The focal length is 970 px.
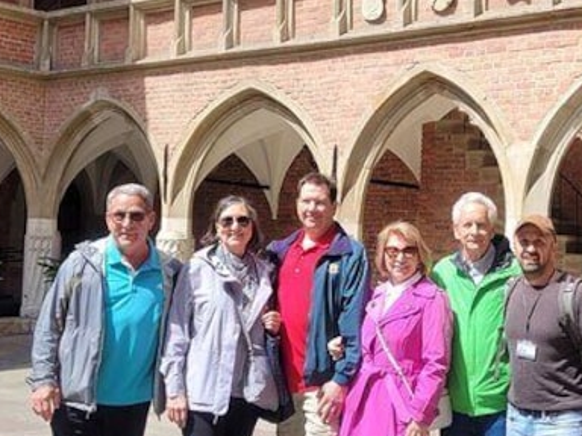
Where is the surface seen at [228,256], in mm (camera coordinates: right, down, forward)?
(-247, 156, 3958)

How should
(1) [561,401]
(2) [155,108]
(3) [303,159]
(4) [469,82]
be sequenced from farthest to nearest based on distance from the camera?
1. (3) [303,159]
2. (2) [155,108]
3. (4) [469,82]
4. (1) [561,401]

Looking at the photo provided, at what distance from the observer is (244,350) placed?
3.89m

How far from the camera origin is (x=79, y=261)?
13.1 ft

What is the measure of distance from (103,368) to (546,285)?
1756mm

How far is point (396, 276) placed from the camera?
374cm

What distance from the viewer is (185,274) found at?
398 centimetres

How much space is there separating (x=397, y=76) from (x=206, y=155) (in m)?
3.52

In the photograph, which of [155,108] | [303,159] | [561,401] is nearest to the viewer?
[561,401]

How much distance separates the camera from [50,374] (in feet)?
12.8

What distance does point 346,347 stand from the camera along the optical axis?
3.77 m

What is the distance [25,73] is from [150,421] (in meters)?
8.46

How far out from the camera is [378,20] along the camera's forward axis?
11.5 meters

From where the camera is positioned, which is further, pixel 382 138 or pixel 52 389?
pixel 382 138

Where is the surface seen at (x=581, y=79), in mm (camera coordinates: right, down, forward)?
(2895, -1396, 9506)

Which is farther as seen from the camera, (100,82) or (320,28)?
(100,82)

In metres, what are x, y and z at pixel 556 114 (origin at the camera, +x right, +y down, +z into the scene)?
(2.72, -1.07, 9.75)

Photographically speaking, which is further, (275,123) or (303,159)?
(303,159)

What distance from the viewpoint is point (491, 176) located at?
46.7 ft

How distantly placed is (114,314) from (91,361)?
209 millimetres

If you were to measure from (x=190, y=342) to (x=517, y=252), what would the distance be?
1.34m

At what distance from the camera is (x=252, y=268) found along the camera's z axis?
3.99m

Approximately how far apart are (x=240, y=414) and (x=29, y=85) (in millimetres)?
12657
